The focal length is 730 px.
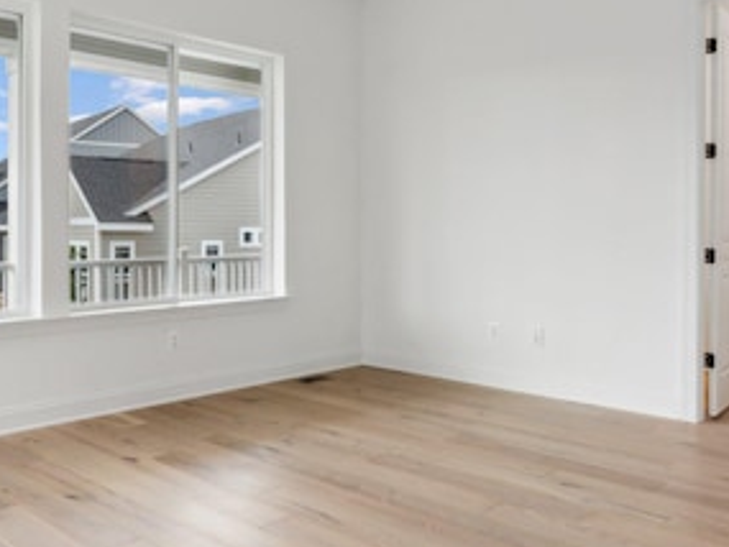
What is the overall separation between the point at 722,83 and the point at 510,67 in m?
1.21

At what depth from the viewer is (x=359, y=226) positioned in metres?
5.97

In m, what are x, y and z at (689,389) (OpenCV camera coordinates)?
(1.76, 0.64, 4.65)

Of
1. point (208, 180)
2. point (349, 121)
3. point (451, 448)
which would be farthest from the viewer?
point (349, 121)

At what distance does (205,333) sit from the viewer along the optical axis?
4740 mm

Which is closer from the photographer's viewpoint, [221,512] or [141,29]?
[221,512]

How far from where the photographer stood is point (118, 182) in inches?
169

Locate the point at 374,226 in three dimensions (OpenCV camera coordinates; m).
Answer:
(0.04, -0.38, 5.92)

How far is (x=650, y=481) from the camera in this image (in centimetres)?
356

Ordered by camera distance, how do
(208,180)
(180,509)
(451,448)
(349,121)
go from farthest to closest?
(349,121), (208,180), (451,448), (180,509)

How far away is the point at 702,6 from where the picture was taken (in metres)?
4.51

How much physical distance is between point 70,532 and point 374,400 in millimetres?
2533

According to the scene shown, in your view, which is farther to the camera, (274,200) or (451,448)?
(274,200)

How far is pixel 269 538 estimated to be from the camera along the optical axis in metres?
2.66

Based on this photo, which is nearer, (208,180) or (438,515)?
(438,515)

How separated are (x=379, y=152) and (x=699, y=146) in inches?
85.6

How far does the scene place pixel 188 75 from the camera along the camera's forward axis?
4726mm

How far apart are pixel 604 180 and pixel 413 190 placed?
136 cm

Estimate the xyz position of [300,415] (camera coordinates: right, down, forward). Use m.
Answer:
(-0.41, 0.83, 4.38)

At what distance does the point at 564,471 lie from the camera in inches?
143

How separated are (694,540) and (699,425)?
5.83 ft

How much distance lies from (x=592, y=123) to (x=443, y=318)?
5.44ft

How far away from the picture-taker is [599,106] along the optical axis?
192 inches
